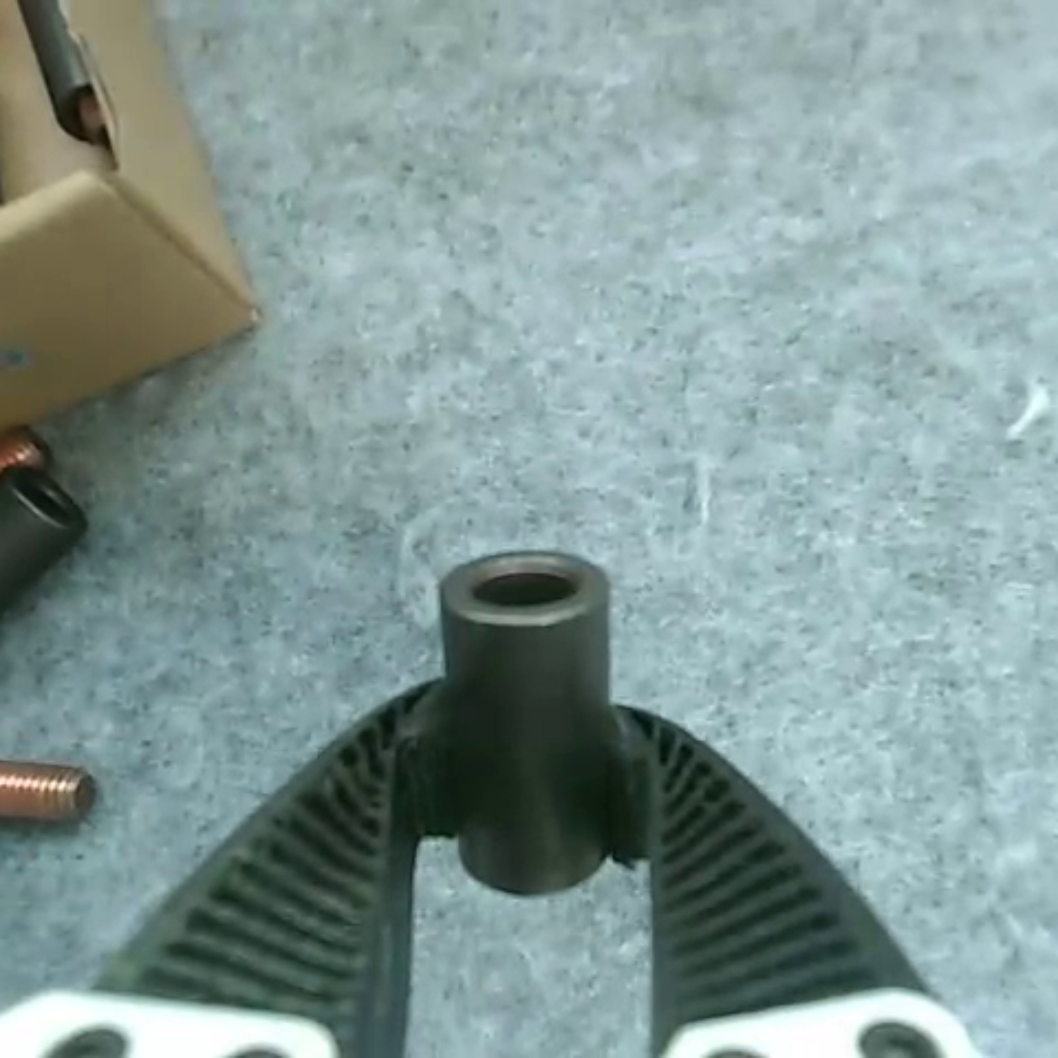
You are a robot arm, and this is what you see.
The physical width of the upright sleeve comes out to 0.022 m.
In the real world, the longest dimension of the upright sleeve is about 0.038 m.
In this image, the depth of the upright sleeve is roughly 0.102 m.
